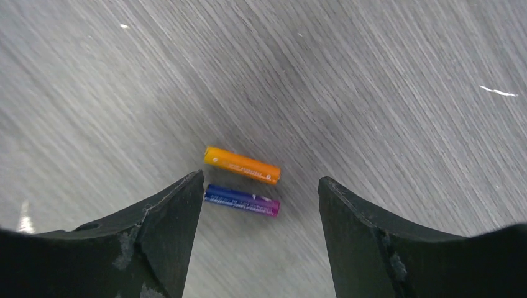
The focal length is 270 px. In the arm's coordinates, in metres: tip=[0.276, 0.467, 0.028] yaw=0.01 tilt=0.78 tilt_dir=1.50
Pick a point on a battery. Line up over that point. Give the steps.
Battery: at (225, 197)
Spot straight below the gripper: (259, 179)
Offset right in the picture ≈ -0.018 m
Offset up in the picture ≈ -0.010 m
Picture right, in the arm's axes = (cos(yaw), sin(yaw)) = (cos(0.01), sin(0.01)) = (1.000, 0.010)
Picture up, in the arm's axes = (-sin(yaw), cos(yaw)) = (-0.010, 1.000)
Move = offset right · picture right + offset up · picture up = -0.018 · (1.000, 0.010) + (-0.010) · (-0.010, 1.000) = (-0.018, -0.010) m
Target = tip + move = (0.276, 0.467) + (-0.018, -0.010) = (0.258, 0.457) m
Distance to move = √((-0.018)² + (-0.010)²) = 0.021 m
Already lined up (within 0.02 m)? 0.021 ≥ 0.02, so no
